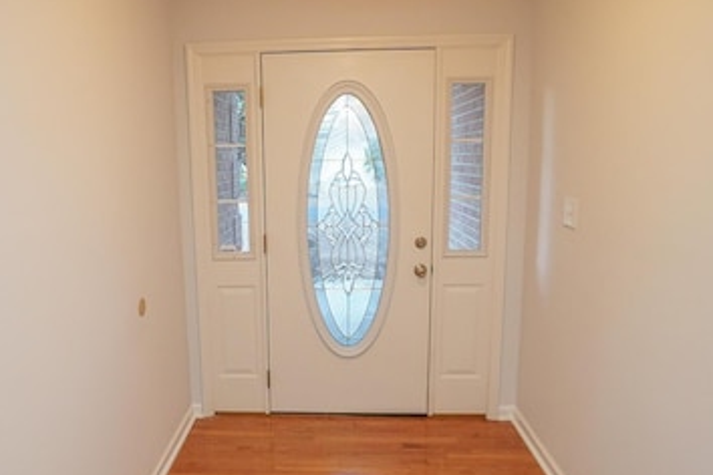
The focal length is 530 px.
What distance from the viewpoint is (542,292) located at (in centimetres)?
263

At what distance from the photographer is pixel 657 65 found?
1.74 metres

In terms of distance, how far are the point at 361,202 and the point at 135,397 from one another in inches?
58.6

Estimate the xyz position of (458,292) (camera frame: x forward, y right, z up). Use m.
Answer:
(2.96, 0.53, -0.31)

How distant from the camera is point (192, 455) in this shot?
254 centimetres

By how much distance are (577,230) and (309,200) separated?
1.30m

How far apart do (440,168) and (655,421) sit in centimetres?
154

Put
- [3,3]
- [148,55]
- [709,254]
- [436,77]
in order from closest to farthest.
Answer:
[3,3] < [709,254] < [148,55] < [436,77]

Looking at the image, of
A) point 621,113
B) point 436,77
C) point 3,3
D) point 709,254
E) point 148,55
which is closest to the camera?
point 3,3

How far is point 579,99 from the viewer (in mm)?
2268

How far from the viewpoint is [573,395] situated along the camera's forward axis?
2300 mm

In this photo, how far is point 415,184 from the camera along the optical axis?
286cm

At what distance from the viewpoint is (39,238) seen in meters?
1.40

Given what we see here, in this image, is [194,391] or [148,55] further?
[194,391]

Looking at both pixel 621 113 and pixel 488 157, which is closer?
pixel 621 113

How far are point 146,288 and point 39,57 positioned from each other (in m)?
1.11

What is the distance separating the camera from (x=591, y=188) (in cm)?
215

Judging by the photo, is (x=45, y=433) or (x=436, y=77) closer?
(x=45, y=433)

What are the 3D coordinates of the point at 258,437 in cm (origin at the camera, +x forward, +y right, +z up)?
(274, -53, -107)

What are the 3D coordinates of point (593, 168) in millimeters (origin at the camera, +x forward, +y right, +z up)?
(2141, 881, 259)

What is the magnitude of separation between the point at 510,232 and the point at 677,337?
1.32 metres

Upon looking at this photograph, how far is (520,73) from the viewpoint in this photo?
9.15 feet

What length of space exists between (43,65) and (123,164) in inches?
24.5
